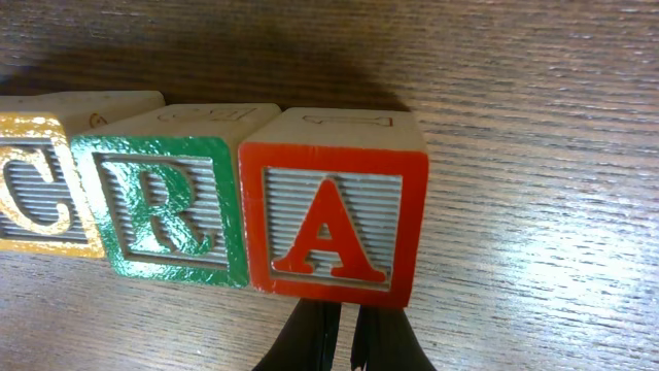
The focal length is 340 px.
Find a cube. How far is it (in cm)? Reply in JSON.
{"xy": [335, 161], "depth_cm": 5.3}
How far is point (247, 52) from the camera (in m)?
0.078
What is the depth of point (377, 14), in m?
0.071
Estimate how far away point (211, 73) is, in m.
0.081
